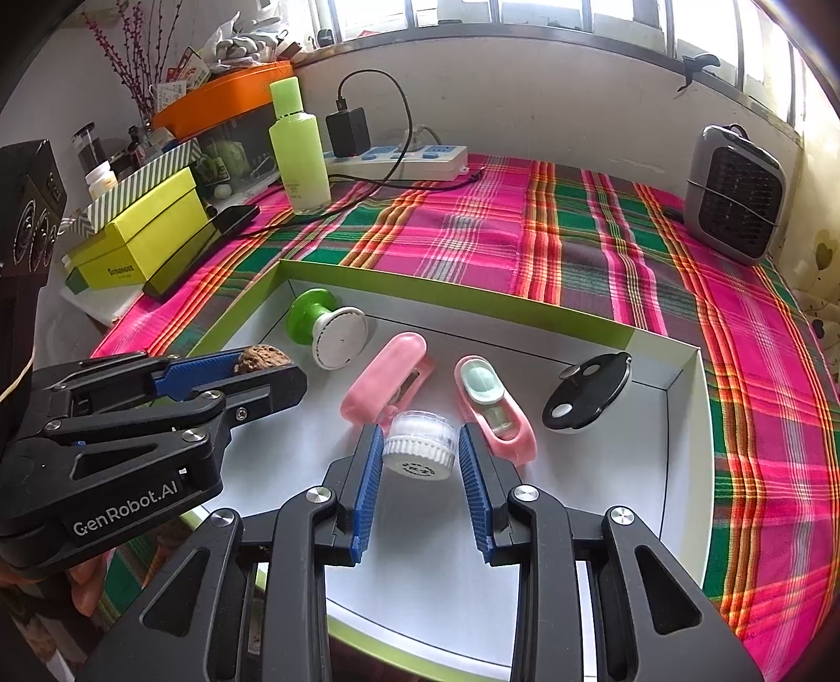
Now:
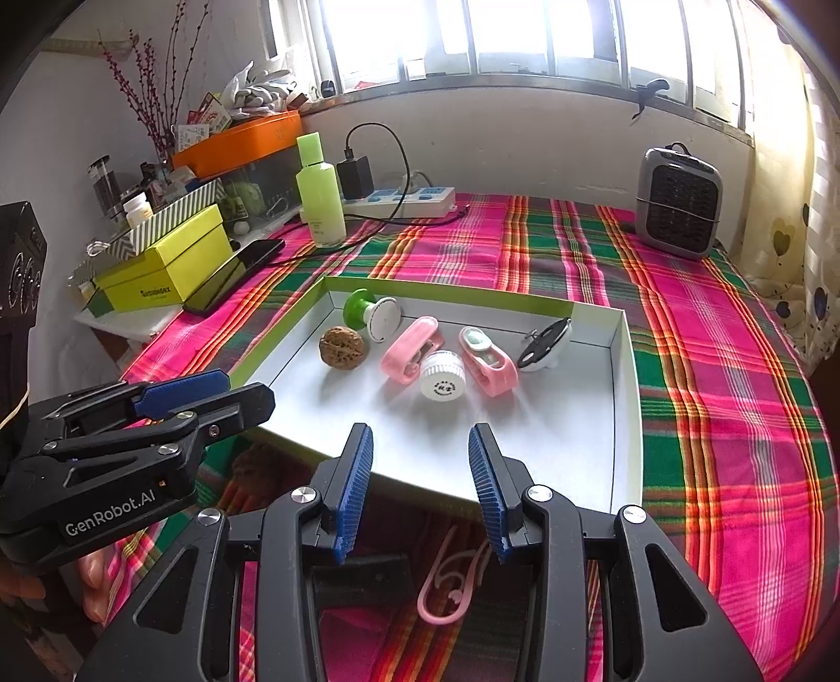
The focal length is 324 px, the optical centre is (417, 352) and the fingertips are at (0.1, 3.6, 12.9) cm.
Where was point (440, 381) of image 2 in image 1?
[411, 462]
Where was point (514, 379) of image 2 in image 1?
[531, 453]
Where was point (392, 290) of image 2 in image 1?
[370, 283]
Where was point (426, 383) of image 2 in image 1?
[392, 461]
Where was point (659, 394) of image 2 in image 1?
[718, 463]
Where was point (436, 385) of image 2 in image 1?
[405, 465]
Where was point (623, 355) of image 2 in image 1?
[693, 409]
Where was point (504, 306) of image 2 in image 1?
[526, 321]
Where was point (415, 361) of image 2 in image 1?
[393, 402]
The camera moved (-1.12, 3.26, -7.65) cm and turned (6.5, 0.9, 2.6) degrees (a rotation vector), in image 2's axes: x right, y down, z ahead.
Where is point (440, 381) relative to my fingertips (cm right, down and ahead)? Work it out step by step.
Same point in image 1: (411, 462)
Lens distortion: small
Corrected for the turn = (411, 462) rotated by (-6.5, -0.9, -2.6) degrees = (412, 505)
Parallax in y = 505 - 381 = 124 px
Pixels from centre = 505 - 352 = 153 px
Depth = (focal length * move down - pixels from centre * move ahead) / parallax = (324 * 3.26 - 153 * (-7.65)) / 124 = (1056.24 - (-1170.45)) / 124 = 2226.69 / 124 = 18.0 cm
Right of the camera = (x - centre x) * depth / focal length = (440 - 417) * 18.0 / 324 = 1.3 cm
Down from the camera = (y - centre y) * depth / focal length = (381 - 352) * 18.0 / 324 = 1.6 cm
Offset = (right, down, depth) - fingertips = (1.3, 1.6, 18.0) - (0.1, 3.6, 12.9) = (1.2, -2.0, 5.1) cm
Between the fingers? no
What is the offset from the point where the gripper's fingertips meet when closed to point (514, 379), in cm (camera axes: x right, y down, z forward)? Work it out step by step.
Same point in image 1: (531, 453)
Lens distortion: small
Corrected for the turn = (531, 453) rotated by (-6.5, -0.9, -2.6) degrees = (535, 489)
Parallax in y = 489 - 379 = 110 px
Pixels from centre = 489 - 352 = 137 px
Depth = (focal length * move down - pixels from centre * move ahead) / parallax = (324 * 3.26 - 137 * (-7.65)) / 110 = (1056.24 - (-1048.05)) / 110 = 2104.29 / 110 = 19.1 cm
Right of the camera: about 5.9 cm
Down from the camera: about 1.7 cm
Offset = (right, down, depth) - fingertips = (5.9, 1.7, 19.1) - (0.1, 3.6, 12.9) = (5.8, -1.9, 6.2) cm
Between the fingers? no
